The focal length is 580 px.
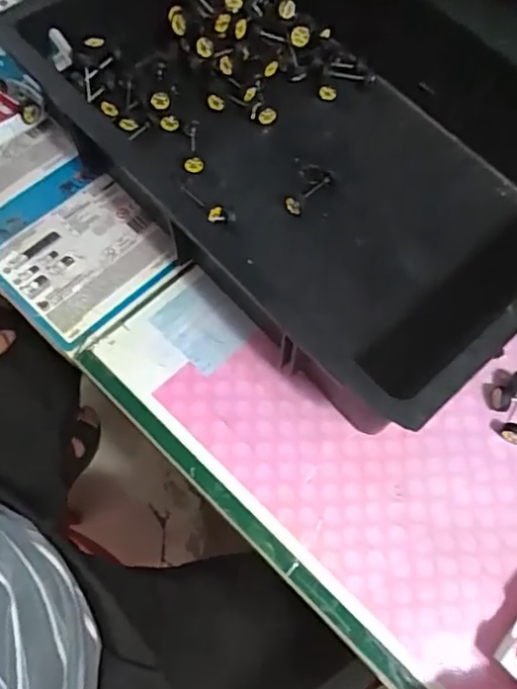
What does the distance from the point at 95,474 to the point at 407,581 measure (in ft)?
2.735

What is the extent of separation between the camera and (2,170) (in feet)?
1.706

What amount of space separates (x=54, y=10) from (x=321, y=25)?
0.243 meters

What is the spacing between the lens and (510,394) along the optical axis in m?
0.439

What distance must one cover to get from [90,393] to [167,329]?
0.722 meters

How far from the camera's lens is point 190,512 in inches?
43.08

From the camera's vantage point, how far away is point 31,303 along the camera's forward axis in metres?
0.469

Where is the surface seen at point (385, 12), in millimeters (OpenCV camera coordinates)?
(114, -294, 535)

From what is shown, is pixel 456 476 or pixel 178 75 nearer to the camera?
pixel 456 476

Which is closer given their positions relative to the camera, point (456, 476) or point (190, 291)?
point (456, 476)

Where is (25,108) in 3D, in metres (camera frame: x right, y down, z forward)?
(-0.199, -0.199, 0.514)

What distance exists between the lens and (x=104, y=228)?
50.2 cm

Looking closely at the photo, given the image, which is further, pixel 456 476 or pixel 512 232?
pixel 512 232

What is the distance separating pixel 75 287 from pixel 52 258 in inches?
1.25

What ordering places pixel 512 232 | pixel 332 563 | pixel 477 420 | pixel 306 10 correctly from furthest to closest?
pixel 306 10, pixel 512 232, pixel 477 420, pixel 332 563

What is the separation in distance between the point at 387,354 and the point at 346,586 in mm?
188

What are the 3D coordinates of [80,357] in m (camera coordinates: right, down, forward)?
(-0.138, 0.012, 0.455)

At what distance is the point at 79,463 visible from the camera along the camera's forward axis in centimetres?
109.9

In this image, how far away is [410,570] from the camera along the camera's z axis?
0.393 m

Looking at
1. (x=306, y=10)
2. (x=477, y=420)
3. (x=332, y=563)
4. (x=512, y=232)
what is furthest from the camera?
(x=306, y=10)

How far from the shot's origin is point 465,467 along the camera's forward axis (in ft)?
1.389

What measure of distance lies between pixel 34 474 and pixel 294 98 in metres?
0.442

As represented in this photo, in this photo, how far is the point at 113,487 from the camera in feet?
3.615
